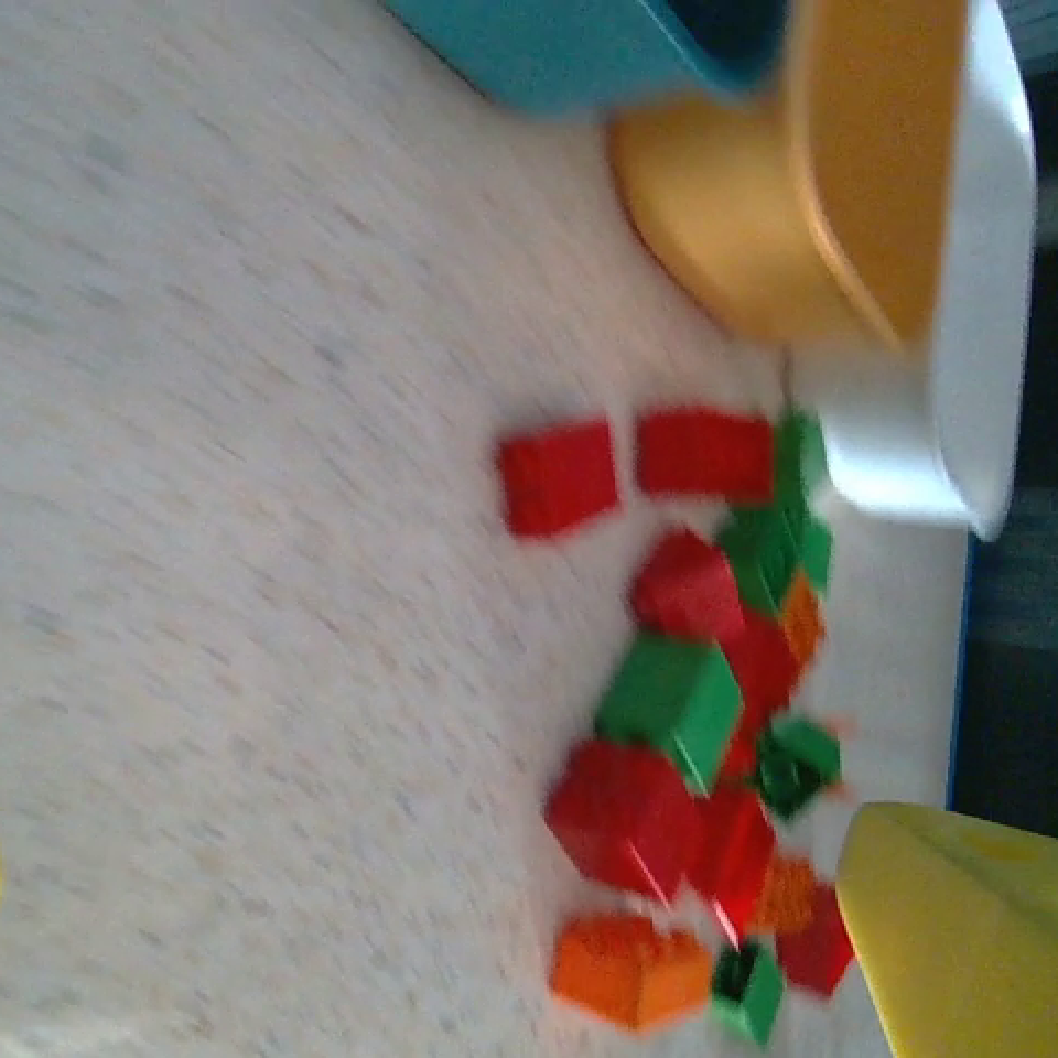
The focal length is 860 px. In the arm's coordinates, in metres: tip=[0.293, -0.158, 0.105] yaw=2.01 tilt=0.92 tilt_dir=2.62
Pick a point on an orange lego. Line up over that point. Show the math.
Orange lego: at (631, 975)
Spot straight below the gripper: (44, 714)
Gap right in the image ≈ 0.165 m
Gap up in the image ≈ -0.100 m
Image right, in the arm's axes = (cos(yaw), sin(yaw)) = (cos(2.01), sin(2.01)) = (-0.425, 0.905)
Image up, in the arm's axes = (-sin(yaw), cos(yaw)) = (-0.905, -0.425)
Move = gap right * image right + gap up * image up = 0.165 * (-0.425, 0.905) + (-0.100) * (-0.905, -0.425) = (0.020, 0.192) m
Target = tip + move = (0.293, -0.158) + (0.020, 0.192) = (0.313, 0.034) m
Distance to move = sqrt(0.020^2 + 0.192^2) = 0.193 m
Lined up to begin with (within 0.02 m)? 0.193 >= 0.02, so no
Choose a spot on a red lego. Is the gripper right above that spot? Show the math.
Red lego: at (558, 472)
Spot straight below the gripper: (44, 714)
Gap right in the image ≈ 0.140 m
Gap up in the image ≈ 0.051 m
Image right, in the arm's axes = (cos(yaw), sin(yaw)) = (cos(2.01), sin(2.01)) = (-0.425, 0.905)
Image up, in the arm's axes = (-sin(yaw), cos(yaw)) = (-0.905, -0.425)
Move = gap right * image right + gap up * image up = 0.140 * (-0.425, 0.905) + 0.051 * (-0.905, -0.425) = (-0.106, 0.105) m
Target = tip + move = (0.293, -0.158) + (-0.106, 0.105) = (0.187, -0.053) m
Distance to move = sqrt((-0.106)^2 + 0.105^2) = 0.149 m
Lined up (within 0.02 m)? 0.149 >= 0.02, so no
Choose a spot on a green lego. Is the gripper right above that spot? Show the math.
Green lego: at (675, 695)
Spot straight below the gripper: (44, 714)
Gap right in the image ≈ 0.193 m
Gap up in the image ≈ -0.019 m (measured parallel to the ground, though from here the point appears above the landing spot)
Image right, in the arm's axes = (cos(yaw), sin(yaw)) = (cos(2.01), sin(2.01)) = (-0.425, 0.905)
Image up, in the arm's axes = (-sin(yaw), cos(yaw)) = (-0.905, -0.425)
Move = gap right * image right + gap up * image up = 0.193 * (-0.425, 0.905) + (-0.019) * (-0.905, -0.425) = (-0.065, 0.183) m
Target = tip + move = (0.293, -0.158) + (-0.065, 0.183) = (0.228, 0.025) m
Distance to move = sqrt((-0.065)^2 + 0.183^2) = 0.194 m
Lined up (within 0.02 m)? 0.194 >= 0.02, so no
